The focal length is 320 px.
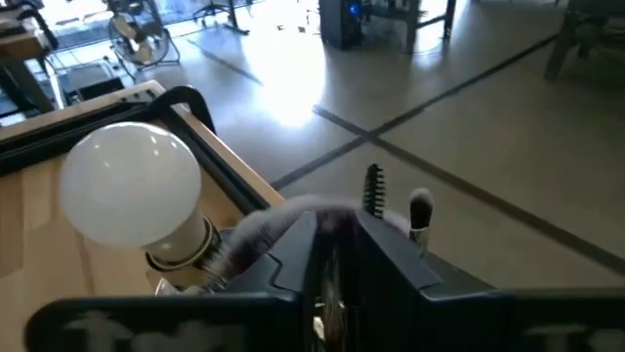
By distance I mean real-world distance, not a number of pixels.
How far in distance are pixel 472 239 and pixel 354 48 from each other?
2.427 meters

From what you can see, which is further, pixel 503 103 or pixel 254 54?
pixel 254 54

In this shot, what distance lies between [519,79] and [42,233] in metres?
2.823

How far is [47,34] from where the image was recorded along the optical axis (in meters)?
1.319

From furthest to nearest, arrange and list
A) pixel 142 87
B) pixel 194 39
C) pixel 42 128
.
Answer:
pixel 194 39 → pixel 142 87 → pixel 42 128

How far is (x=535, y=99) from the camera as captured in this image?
210.0cm

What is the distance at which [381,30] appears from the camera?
3.342m

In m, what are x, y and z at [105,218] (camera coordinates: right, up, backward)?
(-0.089, -0.019, -0.137)

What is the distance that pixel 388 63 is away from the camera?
279.2cm

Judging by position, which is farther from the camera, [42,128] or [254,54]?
[254,54]

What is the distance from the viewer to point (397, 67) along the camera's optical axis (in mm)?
2697

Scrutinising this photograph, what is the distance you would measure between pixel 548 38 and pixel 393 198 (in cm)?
270.2

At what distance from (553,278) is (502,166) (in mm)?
645

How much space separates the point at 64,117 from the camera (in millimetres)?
498

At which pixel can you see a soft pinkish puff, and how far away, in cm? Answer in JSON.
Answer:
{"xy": [269, 227], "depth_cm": 11.4}

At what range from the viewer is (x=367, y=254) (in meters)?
0.089

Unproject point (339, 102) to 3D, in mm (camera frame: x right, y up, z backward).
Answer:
(209, 520, -2316)

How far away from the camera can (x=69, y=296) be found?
255 millimetres
